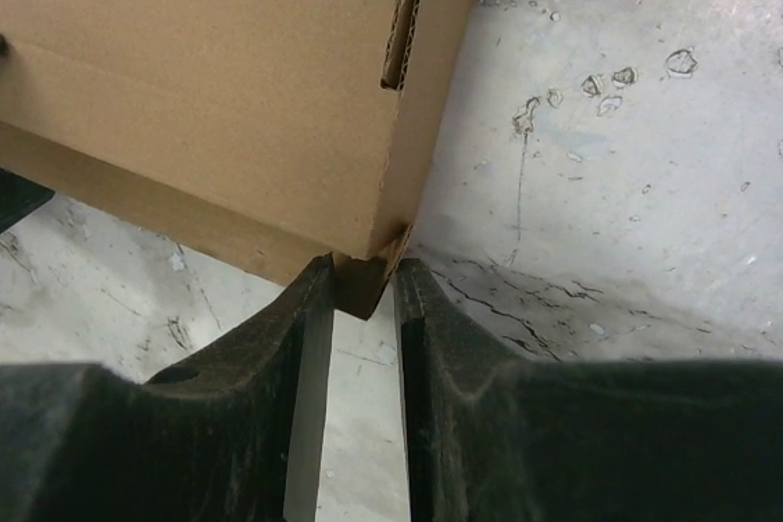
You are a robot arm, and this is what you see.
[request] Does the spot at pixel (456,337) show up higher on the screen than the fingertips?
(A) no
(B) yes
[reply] (A)
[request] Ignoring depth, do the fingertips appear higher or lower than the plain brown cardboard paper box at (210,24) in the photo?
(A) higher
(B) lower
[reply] (B)
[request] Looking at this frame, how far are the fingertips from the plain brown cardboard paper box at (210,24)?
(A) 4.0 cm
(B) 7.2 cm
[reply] (B)
